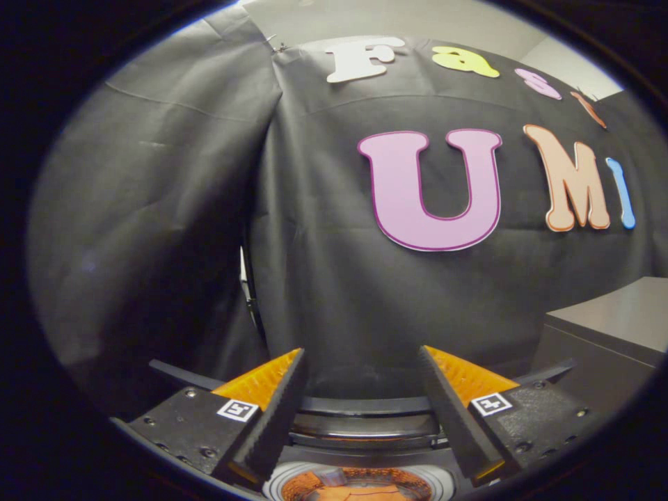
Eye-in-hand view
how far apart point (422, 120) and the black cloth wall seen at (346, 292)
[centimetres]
Somewhere around 38.5 cm.
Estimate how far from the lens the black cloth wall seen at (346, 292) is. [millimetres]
That's 356 mm.
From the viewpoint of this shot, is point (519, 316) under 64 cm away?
yes
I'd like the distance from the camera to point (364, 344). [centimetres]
About 34.1 cm.
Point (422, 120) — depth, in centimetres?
About 33.7 cm.
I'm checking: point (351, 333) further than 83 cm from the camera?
no
